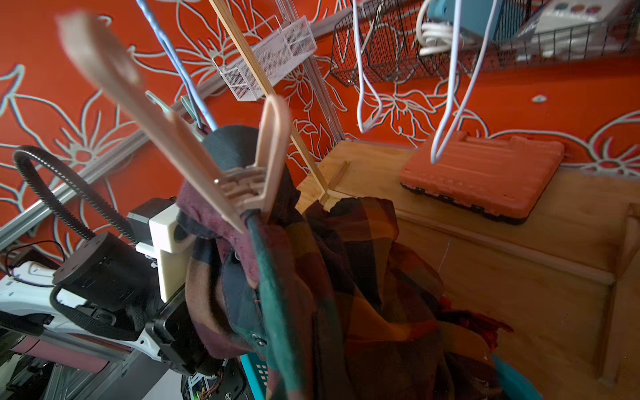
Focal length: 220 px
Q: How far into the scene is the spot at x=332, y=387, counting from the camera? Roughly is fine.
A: roughly 60 mm
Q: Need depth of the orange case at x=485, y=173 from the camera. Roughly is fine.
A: roughly 476 mm
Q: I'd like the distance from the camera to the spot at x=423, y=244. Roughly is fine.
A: roughly 494 mm
